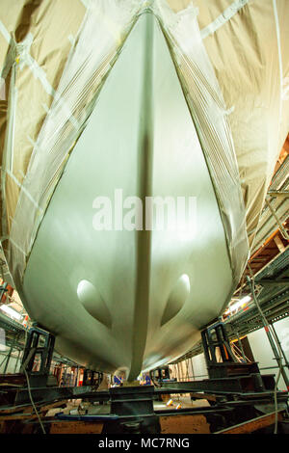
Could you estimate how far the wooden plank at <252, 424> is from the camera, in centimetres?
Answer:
Around 336.0 cm.
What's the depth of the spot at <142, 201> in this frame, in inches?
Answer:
Around 119.1 in.
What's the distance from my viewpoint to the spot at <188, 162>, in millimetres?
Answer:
Around 3240 mm.
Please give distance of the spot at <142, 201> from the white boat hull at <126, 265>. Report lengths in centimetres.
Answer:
Around 97.5 cm.
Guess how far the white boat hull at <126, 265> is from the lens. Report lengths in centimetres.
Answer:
Around 338.0 cm.
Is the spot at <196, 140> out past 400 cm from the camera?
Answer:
No.
